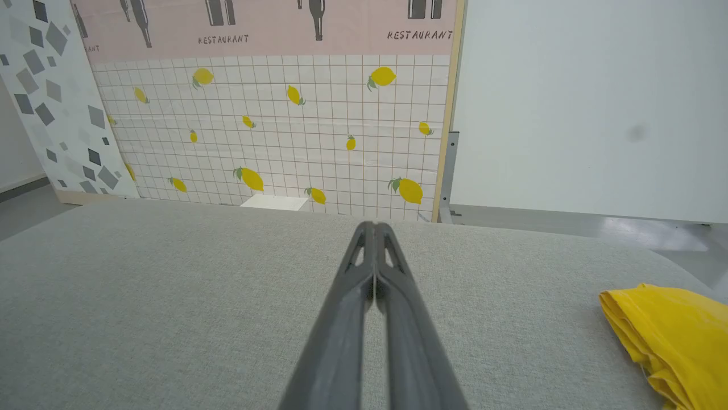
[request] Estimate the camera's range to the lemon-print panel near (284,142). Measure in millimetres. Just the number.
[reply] 963
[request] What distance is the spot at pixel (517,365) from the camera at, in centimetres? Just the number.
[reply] 22.9
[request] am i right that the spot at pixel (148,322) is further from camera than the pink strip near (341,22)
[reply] no
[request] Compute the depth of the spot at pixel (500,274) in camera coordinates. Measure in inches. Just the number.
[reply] 13.1
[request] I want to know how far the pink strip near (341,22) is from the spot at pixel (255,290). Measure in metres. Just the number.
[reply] 0.762
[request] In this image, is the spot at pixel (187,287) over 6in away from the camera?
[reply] yes
